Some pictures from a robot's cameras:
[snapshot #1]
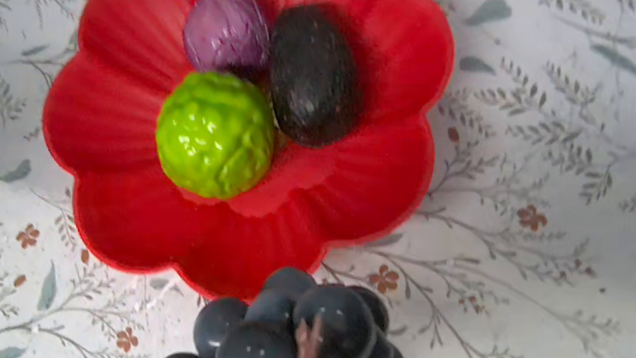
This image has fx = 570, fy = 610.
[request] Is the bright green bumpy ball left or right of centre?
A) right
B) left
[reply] B) left
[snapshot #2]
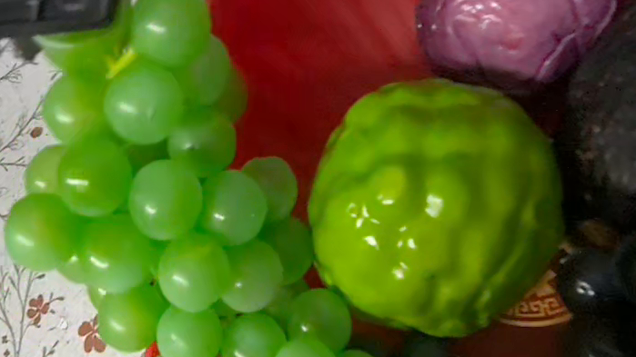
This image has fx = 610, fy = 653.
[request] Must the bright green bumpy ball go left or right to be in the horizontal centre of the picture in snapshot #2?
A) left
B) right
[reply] A) left
